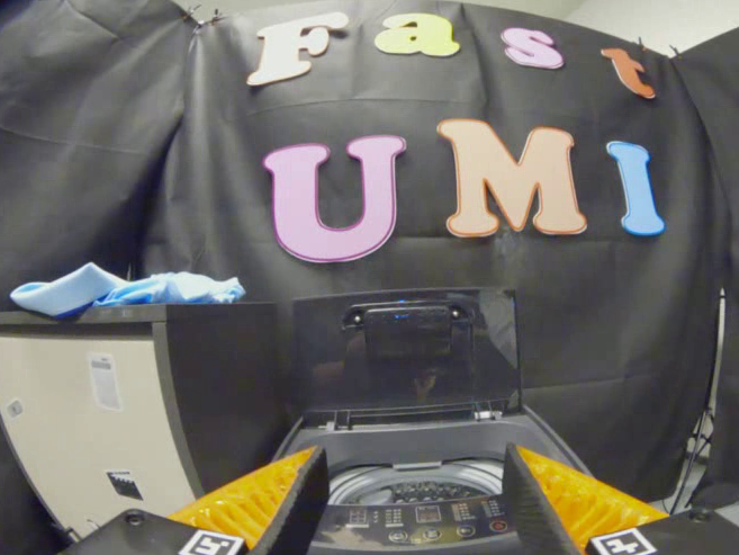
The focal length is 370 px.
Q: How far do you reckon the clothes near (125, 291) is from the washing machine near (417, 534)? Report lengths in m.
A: 0.362 m
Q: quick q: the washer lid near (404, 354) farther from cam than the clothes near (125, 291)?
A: yes
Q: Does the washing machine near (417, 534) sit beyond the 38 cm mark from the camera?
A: no
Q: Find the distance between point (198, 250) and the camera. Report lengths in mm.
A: 813 mm
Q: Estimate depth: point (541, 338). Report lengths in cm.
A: 73.1 cm
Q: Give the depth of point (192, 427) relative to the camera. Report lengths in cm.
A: 26.5 cm
